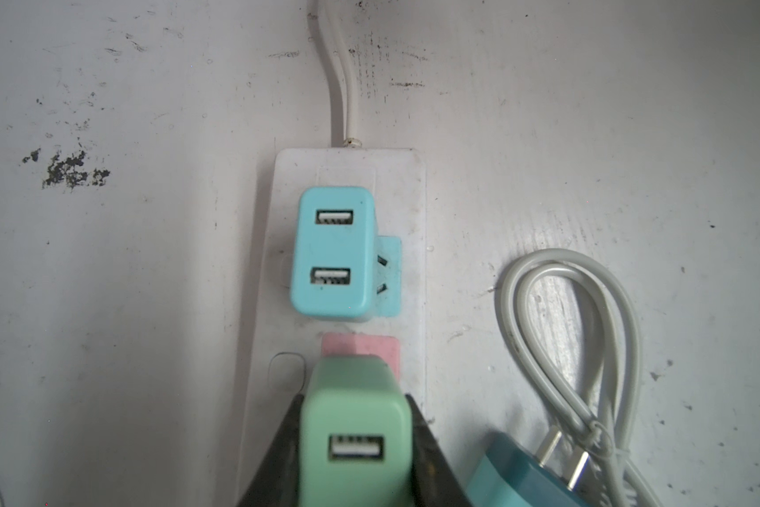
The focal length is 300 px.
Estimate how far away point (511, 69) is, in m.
0.187
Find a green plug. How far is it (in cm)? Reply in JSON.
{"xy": [353, 405], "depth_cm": 7.1}
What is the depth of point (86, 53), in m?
0.221
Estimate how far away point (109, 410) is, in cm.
16.4
